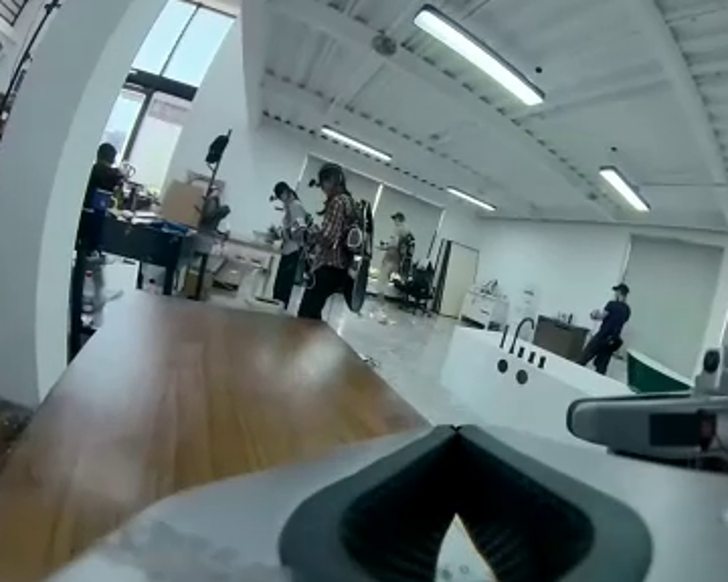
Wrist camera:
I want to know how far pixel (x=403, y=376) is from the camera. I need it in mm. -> roughly 2699 millimeters
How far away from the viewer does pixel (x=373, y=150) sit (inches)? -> roughly 172.1 inches
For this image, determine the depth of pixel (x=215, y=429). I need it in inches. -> roughly 15.9 inches
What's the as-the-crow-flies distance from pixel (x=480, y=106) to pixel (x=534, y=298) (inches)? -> roughly 121.3 inches
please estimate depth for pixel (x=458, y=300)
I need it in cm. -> roughly 482.6 centimeters
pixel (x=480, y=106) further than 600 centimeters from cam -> no
